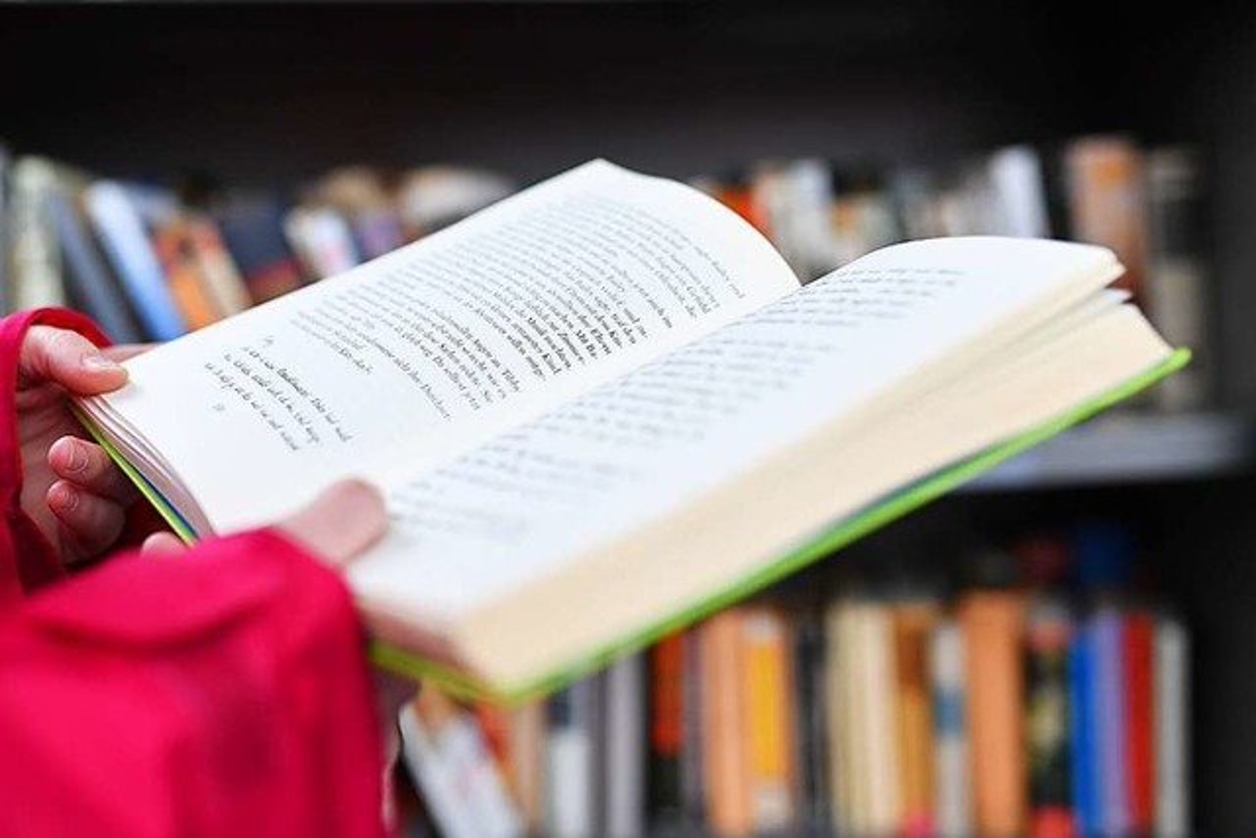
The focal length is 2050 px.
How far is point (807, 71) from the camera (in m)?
1.73
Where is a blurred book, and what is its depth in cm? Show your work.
Pixel: (1180, 269)
Edge pixels: (1170, 146), (1190, 409)
Size in pixels = √((1190 - 1170)² + (409 - 146)²) = 264 px
Real size ≈ 19.0 cm
Depth = focal length × real size / size in pixels = 2050 × 19.0 / 264 = 147.5 cm
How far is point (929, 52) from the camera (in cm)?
173.9
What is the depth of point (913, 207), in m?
1.52
